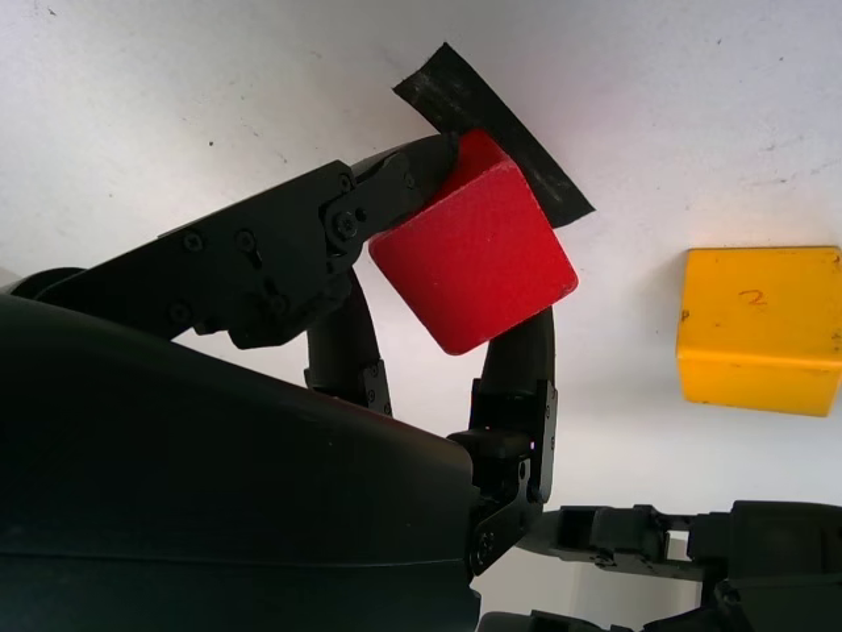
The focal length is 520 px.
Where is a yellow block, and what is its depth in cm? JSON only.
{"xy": [761, 308], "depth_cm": 17.4}
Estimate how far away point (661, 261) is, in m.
0.214
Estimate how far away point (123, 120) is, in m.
0.252
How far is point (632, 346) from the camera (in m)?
0.285
